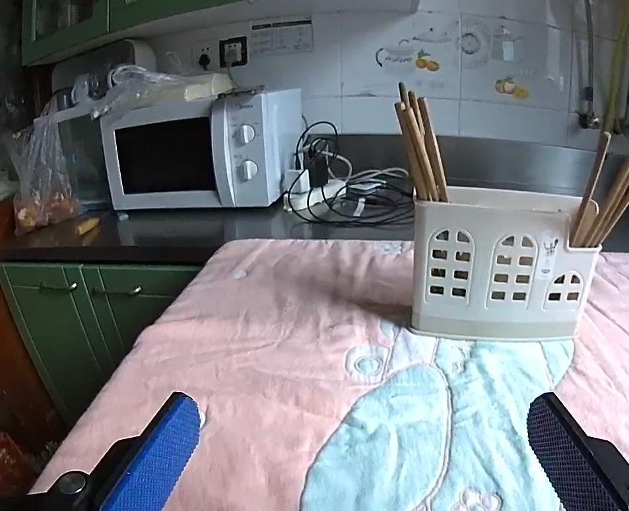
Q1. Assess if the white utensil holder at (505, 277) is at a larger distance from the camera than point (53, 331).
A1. No

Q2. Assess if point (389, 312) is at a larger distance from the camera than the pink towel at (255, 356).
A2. Yes

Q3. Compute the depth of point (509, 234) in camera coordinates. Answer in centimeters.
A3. 34.1 cm

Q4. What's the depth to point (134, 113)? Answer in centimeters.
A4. 83.7 cm

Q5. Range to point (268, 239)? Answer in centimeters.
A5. 73.3 cm

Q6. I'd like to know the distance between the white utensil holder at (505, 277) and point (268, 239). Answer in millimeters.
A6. 460 mm

